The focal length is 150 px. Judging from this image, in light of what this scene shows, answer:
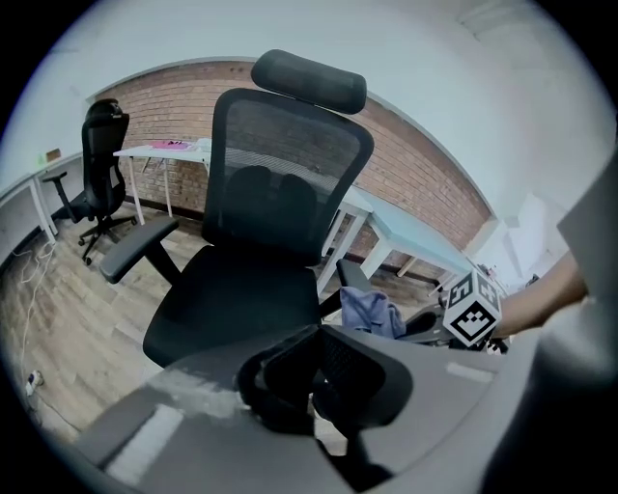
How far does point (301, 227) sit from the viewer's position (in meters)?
0.493

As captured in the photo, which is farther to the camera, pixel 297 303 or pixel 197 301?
pixel 297 303

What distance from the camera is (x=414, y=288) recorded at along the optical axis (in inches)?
66.40

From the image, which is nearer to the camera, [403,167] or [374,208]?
[374,208]

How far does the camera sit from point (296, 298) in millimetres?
482

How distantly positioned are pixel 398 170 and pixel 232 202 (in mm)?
1264

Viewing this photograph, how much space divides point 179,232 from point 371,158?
1.770 m

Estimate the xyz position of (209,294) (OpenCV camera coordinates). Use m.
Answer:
(-0.314, 0.121, 0.372)

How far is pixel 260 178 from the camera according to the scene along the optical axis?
40.6 cm

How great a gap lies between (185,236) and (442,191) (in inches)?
96.46

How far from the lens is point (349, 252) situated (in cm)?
155.2

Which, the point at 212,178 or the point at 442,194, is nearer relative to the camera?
the point at 212,178

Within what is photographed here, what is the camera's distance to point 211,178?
37.6 cm

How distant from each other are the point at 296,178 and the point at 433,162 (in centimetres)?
135.0

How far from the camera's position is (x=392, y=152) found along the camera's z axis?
94.2 centimetres

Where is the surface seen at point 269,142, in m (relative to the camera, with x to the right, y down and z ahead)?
(-0.133, -0.336, 0.364)

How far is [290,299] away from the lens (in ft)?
1.538
